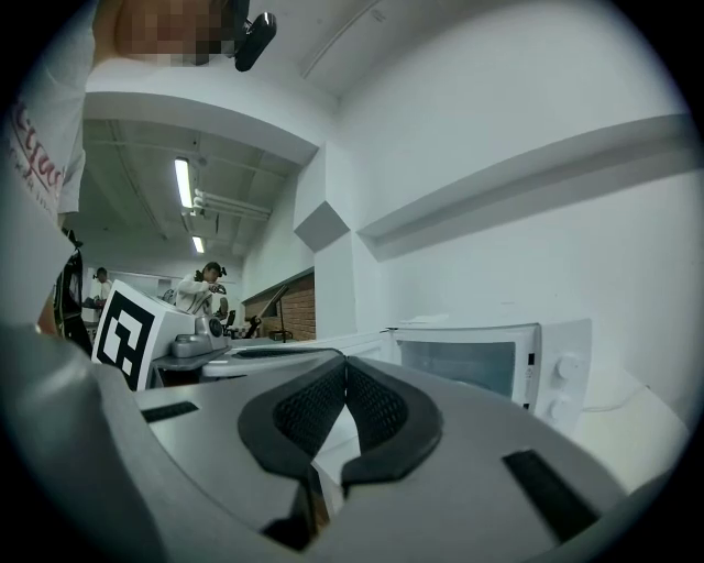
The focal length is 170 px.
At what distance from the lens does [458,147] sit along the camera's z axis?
47.8 cm

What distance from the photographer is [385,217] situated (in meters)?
0.75

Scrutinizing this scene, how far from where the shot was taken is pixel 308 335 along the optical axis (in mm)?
1541

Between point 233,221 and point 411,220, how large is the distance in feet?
13.82

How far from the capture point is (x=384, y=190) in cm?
75.6

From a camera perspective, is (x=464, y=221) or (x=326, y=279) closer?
(x=464, y=221)

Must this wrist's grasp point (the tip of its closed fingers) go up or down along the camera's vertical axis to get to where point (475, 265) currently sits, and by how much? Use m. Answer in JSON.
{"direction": "up", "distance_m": 0.100}

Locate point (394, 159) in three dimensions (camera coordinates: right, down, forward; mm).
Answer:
(217, -590, 720)

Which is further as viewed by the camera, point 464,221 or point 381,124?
point 381,124

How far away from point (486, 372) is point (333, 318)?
0.74m

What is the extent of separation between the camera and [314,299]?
152.6 centimetres

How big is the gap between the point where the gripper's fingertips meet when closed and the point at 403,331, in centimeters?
34.9

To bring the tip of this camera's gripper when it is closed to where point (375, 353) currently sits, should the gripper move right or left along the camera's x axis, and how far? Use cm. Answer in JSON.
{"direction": "right", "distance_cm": 6.9}

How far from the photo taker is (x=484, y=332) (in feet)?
0.89

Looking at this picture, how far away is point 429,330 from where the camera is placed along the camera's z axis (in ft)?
1.18

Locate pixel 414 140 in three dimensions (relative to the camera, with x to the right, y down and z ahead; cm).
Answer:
(30.1, -65.7, 63.3)

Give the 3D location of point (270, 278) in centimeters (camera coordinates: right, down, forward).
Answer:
(-116.8, 1.9, 225.5)

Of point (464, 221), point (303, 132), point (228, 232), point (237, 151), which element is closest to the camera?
point (464, 221)

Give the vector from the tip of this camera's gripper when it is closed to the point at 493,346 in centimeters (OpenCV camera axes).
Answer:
(46.1, 16.9, 30.5)

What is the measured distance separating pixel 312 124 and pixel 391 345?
1523 mm

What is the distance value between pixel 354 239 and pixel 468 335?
2.310ft

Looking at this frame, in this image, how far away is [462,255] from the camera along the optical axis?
60.9 centimetres

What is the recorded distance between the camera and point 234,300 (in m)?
4.61

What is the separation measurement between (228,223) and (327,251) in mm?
3895

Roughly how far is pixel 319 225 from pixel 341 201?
0.642 ft

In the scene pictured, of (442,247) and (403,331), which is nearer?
(403,331)

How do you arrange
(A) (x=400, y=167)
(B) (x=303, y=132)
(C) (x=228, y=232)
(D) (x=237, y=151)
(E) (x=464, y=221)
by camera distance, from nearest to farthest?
(E) (x=464, y=221) < (A) (x=400, y=167) < (B) (x=303, y=132) < (D) (x=237, y=151) < (C) (x=228, y=232)
